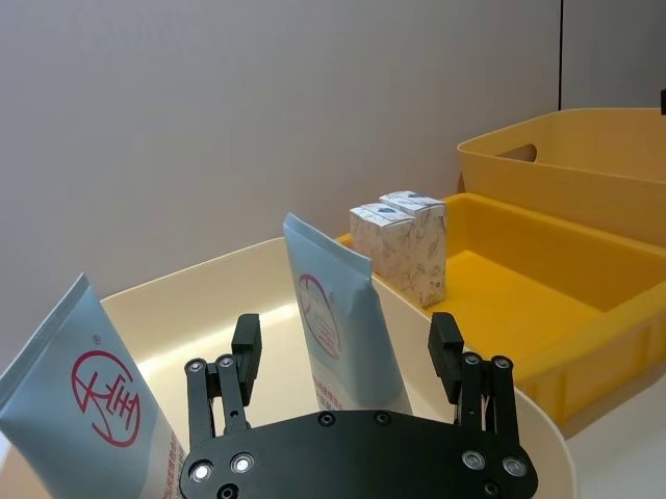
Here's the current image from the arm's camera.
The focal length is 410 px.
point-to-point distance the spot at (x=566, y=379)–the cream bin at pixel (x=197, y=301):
32 centimetres
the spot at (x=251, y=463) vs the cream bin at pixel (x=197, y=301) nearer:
The spot at (x=251, y=463)
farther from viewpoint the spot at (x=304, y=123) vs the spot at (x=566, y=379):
The spot at (x=304, y=123)
